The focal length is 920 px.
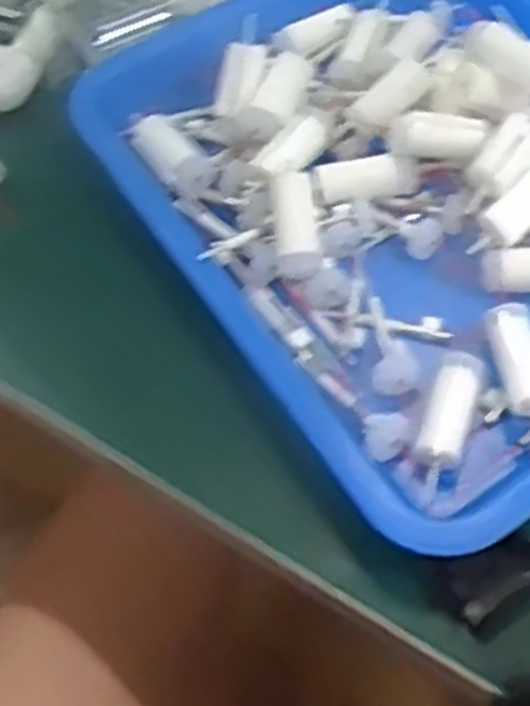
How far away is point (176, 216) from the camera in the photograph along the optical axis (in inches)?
18.01

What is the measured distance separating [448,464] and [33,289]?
310mm

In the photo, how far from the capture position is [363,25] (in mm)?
500

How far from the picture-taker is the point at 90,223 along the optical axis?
1.809 ft

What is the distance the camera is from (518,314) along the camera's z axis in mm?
404

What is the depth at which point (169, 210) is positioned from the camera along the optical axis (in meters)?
0.462

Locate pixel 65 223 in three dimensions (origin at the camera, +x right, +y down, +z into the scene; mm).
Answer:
(-116, -77, 555)

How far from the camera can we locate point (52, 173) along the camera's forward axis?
52.6cm

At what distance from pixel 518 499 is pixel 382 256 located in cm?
14.8

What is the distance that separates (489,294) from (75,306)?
0.283m

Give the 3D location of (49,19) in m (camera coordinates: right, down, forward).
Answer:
(-0.128, -0.198, 0.541)

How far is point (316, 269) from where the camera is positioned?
43.1 cm

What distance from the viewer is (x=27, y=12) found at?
544mm

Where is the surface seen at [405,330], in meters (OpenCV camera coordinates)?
(0.066, -0.010, 0.429)

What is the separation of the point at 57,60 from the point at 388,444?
0.303 meters

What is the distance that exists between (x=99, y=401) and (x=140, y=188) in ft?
0.692

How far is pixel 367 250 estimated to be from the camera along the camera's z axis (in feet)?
1.500

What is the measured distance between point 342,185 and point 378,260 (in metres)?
0.042
